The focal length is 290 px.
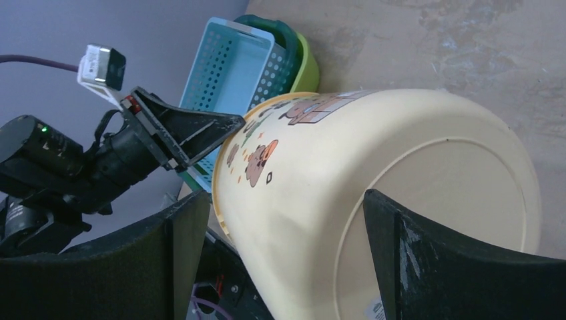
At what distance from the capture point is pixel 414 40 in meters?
0.444

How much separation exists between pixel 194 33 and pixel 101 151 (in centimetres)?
52.9

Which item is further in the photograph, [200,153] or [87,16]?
[87,16]

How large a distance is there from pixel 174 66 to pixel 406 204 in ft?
2.331

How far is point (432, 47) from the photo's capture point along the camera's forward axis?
0.424 metres

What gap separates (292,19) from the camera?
2.078 ft

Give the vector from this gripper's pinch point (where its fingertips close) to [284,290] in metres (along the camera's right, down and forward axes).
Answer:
(0.000, 0.054, 0.010)

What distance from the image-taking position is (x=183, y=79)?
2.444ft

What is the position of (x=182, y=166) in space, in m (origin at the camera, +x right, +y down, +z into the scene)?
(-0.115, 0.001, 0.313)

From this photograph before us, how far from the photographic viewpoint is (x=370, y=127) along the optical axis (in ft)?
0.498

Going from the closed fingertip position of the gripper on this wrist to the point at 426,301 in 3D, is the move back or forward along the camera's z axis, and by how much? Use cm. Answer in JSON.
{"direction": "back", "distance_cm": 6.8}

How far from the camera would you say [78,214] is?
320 mm

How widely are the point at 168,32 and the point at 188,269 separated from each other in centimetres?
71.5

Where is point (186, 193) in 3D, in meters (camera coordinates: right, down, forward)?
(-0.283, 0.080, 0.803)

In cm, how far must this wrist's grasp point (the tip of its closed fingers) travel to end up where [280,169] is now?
4.2

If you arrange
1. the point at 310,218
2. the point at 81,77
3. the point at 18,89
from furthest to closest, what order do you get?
the point at 18,89, the point at 81,77, the point at 310,218

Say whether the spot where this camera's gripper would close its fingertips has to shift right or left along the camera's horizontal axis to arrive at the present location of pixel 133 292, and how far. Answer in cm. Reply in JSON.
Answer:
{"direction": "left", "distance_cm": 4.0}

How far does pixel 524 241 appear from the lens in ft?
0.636

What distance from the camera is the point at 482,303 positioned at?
0.197ft

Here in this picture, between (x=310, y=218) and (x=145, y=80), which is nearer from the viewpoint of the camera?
(x=310, y=218)

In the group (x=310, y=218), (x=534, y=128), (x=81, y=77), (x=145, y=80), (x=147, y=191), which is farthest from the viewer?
(x=147, y=191)

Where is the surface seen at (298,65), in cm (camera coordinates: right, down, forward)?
(1.7, -16.7, 48.3)

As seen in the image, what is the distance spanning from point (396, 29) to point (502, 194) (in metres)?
0.376

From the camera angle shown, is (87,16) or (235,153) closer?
(235,153)

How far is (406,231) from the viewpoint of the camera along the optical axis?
94 millimetres

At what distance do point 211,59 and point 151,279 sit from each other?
1.969 feet

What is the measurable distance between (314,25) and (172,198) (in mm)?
580
